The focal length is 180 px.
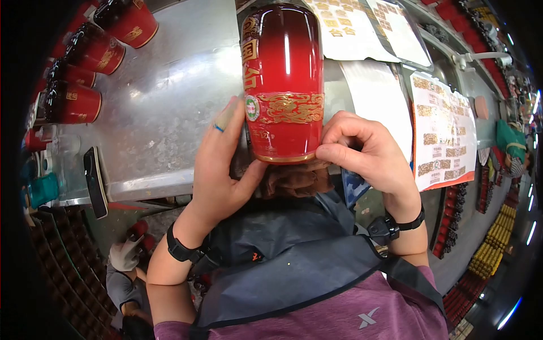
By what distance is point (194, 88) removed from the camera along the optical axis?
22.5 centimetres

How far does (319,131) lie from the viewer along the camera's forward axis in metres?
0.178

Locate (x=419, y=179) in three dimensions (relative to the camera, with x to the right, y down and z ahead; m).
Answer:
(0.307, 0.017, 0.313)

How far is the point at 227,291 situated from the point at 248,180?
14.3 cm

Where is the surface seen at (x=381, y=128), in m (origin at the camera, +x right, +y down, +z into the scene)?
(0.101, -0.046, 0.161)

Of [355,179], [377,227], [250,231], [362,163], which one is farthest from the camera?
[250,231]

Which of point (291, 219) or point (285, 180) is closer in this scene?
point (285, 180)

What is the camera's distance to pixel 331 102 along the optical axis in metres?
0.265

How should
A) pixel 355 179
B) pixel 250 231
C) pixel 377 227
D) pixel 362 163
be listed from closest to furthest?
pixel 362 163 → pixel 355 179 → pixel 377 227 → pixel 250 231

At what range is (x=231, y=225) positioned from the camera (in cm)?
27.5

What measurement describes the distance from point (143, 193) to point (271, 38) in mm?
309

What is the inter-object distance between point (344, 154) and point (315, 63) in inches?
3.86

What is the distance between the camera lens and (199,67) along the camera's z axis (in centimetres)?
22.3

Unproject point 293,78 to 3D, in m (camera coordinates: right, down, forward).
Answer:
(0.007, -0.088, 0.148)

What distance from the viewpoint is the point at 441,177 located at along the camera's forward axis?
335mm

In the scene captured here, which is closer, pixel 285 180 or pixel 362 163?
pixel 362 163

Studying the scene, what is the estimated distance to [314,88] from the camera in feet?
0.513

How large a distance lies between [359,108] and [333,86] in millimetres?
60

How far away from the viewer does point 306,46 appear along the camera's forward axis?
13.7 cm

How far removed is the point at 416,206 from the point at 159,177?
393 millimetres

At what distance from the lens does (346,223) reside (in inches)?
13.94

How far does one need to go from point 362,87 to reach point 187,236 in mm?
376
